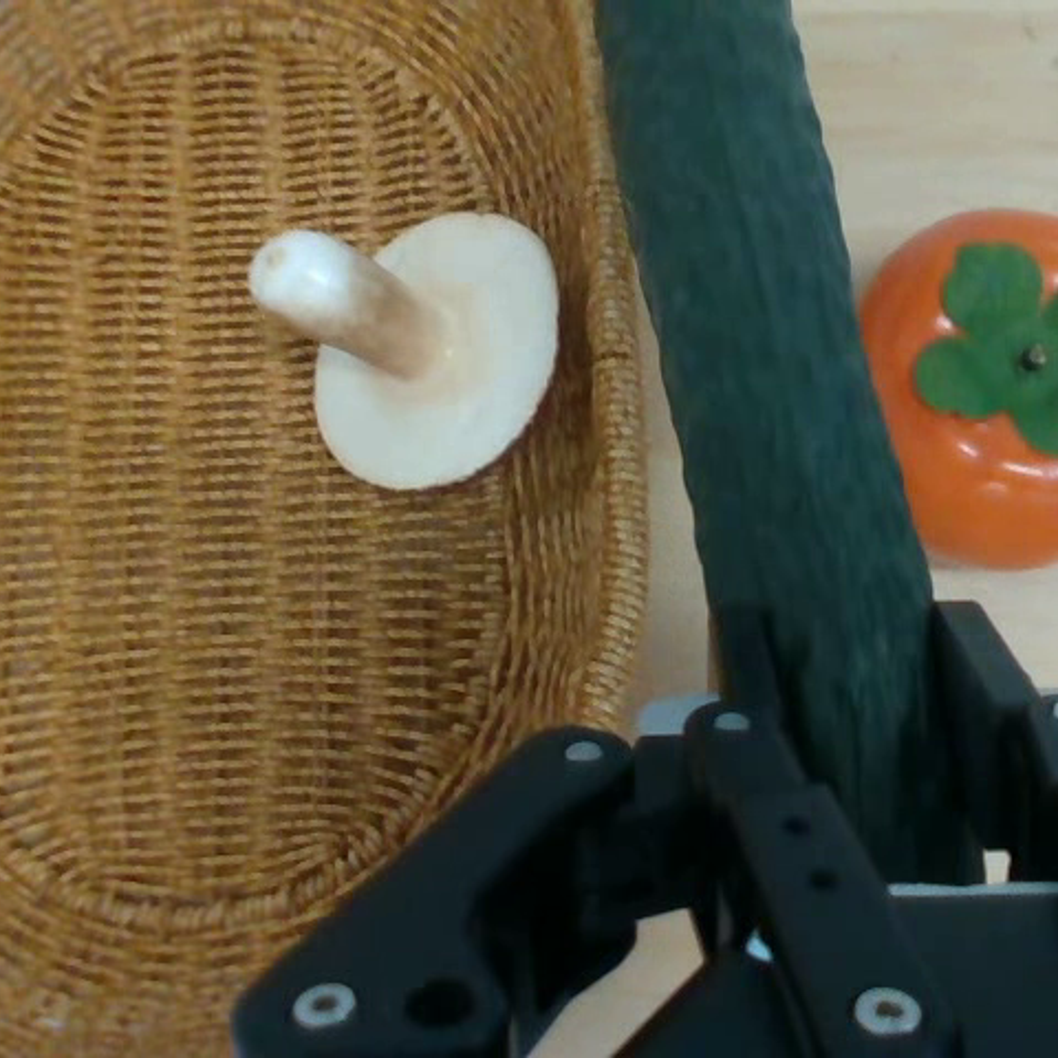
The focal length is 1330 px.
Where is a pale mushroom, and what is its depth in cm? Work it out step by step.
Pixel: (415, 342)
Opposite edges: (398, 239), (424, 487)
Apparent size = sqrt((424 - 398)^2 + (487 - 239)^2) = 249 px
Physical size: about 6.7 cm
Distance = focal length * physical size / apparent size = 1330 * 6.7 / 249 = 35.8 cm
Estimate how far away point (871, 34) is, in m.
0.39
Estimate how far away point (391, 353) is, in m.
0.32
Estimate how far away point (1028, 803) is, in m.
0.14
